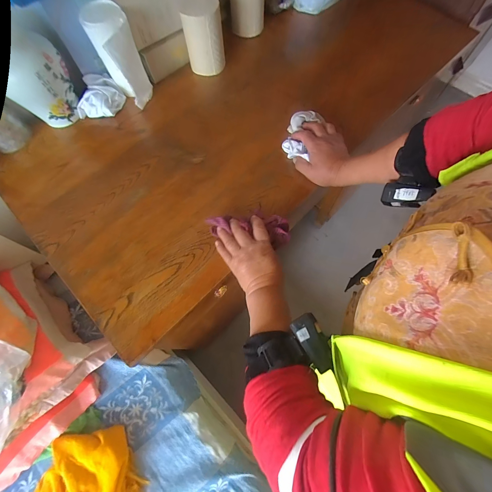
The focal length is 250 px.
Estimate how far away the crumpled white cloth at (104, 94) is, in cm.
59.3
